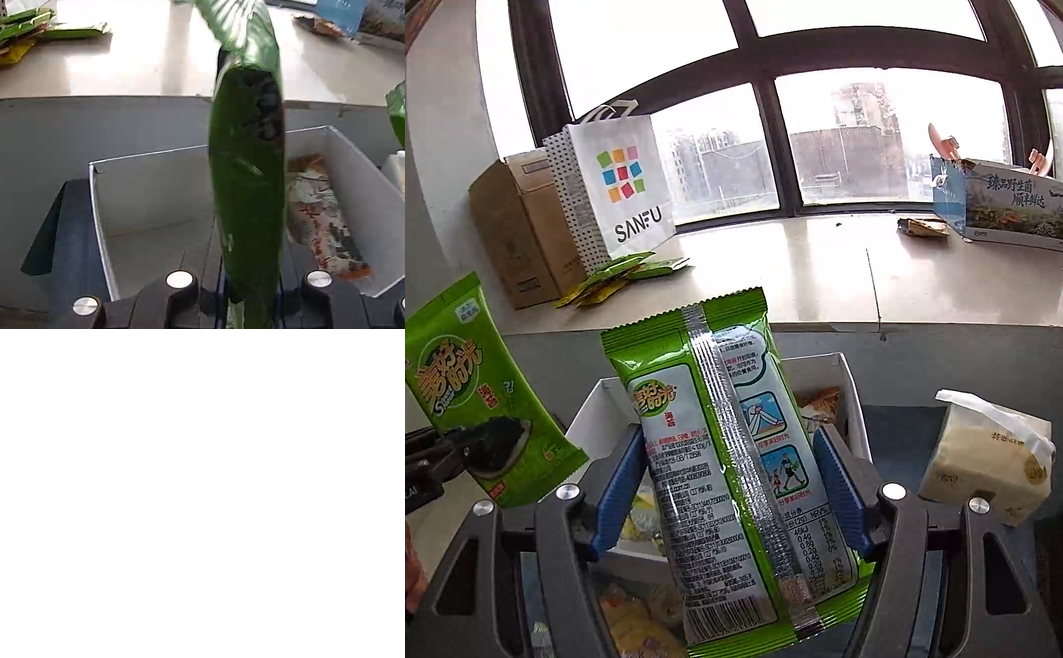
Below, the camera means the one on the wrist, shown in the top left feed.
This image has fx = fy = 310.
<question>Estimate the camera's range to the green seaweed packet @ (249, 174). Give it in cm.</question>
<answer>Maybe 5.8 centimeters.</answer>
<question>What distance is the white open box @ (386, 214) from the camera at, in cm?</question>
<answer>29.7 centimeters from the camera.</answer>
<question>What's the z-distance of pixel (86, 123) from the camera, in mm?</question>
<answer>Somewhere near 359 millimeters.</answer>
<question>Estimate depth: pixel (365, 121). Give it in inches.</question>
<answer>It's roughly 16.6 inches from the lens.</answer>
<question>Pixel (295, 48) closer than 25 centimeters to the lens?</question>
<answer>no</answer>
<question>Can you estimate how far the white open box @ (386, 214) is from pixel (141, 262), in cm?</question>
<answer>27.6 centimeters or so.</answer>
